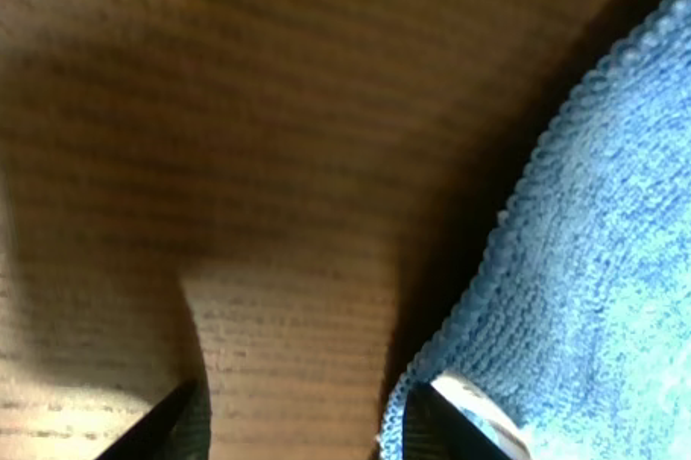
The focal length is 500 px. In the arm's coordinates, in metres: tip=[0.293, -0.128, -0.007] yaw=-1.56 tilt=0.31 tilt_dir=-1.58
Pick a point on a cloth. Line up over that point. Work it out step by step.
Cloth: pixel (612, 330)
Going straight down, the gripper lands at: (285, 378)
Gap right in the picture ≈ 0.080 m
Gap up in the picture ≈ 0.000 m
Picture right, in the arm's axes = (cos(yaw), sin(yaw)) = (cos(-1.56), sin(-1.56)) = (0.011, -1.000)
Picture up, in the arm's axes = (-sin(yaw), cos(yaw)) = (1.000, 0.011)
Move = gap right * picture right + gap up * picture up = 0.080 * (0.011, -1.000) + 0.000 * (1.000, 0.011) = (0.001, -0.080) m
Target = tip + move = (0.293, -0.128) + (0.001, -0.080) = (0.294, -0.208) m
Length of the move = sqrt(0.001^2 + (-0.080)^2) = 0.080 m
Lined up already (within 0.02 m)? 0.080 >= 0.02, so no
